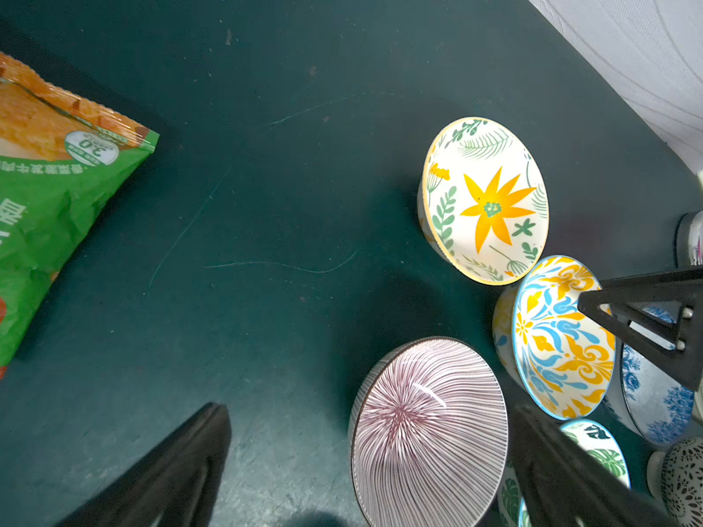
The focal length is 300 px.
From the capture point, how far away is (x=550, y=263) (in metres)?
0.23

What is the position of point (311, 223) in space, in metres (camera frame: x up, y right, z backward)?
(0.029, -0.029, -0.224)

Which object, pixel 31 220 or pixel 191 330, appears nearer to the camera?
pixel 31 220

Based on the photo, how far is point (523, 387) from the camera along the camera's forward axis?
0.22 meters

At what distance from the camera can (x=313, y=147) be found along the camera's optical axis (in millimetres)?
231

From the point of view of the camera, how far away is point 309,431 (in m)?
0.21

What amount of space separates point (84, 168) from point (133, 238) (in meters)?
0.04

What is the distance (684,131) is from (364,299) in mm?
566

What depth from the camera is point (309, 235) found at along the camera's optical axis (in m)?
0.22

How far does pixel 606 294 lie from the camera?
21.3cm

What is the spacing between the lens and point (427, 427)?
220 millimetres

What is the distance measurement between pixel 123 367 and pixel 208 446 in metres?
0.13

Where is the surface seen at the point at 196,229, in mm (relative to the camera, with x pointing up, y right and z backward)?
(21, -101, -200)

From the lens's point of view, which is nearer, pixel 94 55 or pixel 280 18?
pixel 94 55

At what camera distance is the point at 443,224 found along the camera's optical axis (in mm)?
254

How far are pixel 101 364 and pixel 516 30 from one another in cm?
47.7

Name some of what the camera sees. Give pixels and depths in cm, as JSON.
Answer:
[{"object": "pink striped bowl", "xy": [427, 433], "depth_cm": 21.9}]

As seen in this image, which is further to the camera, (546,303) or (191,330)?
(546,303)
